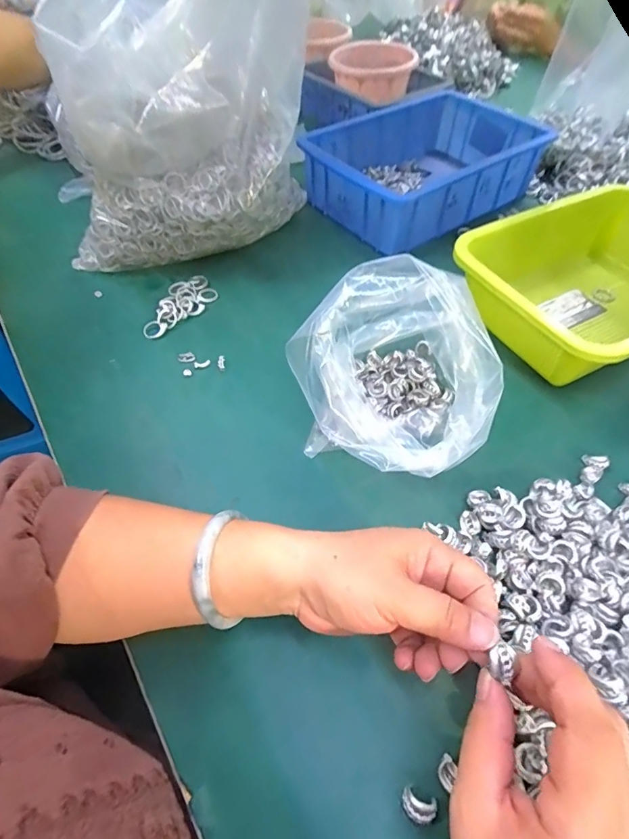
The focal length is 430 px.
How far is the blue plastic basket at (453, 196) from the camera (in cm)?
58.9
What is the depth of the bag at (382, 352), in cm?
34.0
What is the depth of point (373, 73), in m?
0.73
